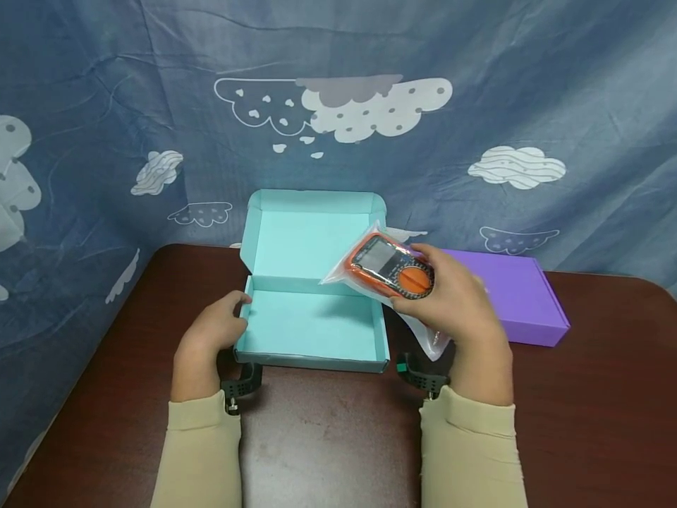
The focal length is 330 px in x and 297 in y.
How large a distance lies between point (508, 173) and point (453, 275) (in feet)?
0.972

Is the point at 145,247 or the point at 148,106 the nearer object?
the point at 148,106

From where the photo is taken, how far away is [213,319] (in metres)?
0.408

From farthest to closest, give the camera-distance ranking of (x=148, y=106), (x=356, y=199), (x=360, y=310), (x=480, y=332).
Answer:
(x=356, y=199) > (x=360, y=310) > (x=148, y=106) > (x=480, y=332)

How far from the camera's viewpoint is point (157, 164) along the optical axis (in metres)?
0.500

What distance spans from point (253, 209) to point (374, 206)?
0.792 ft

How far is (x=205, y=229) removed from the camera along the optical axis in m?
0.675

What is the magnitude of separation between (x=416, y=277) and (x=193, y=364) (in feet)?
1.042

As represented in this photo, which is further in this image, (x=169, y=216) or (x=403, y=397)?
(x=169, y=216)

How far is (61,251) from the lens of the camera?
0.347 m

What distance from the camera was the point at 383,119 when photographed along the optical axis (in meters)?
0.506

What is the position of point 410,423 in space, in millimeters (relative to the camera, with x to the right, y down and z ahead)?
(96, 263, 478)

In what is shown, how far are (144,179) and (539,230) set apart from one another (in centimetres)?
68.2

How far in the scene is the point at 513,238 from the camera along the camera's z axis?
654mm

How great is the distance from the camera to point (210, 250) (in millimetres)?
976

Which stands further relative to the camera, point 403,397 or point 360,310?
point 360,310

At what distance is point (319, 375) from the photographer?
508mm

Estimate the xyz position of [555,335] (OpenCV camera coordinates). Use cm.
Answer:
(32.4, 13.8, 56.5)

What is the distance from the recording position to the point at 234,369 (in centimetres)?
49.3

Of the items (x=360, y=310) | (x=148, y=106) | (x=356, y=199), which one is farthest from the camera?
(x=356, y=199)

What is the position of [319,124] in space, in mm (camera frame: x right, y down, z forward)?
(-30, -214, 490)

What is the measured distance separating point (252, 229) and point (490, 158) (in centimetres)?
43.2

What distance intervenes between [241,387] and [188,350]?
8.4cm
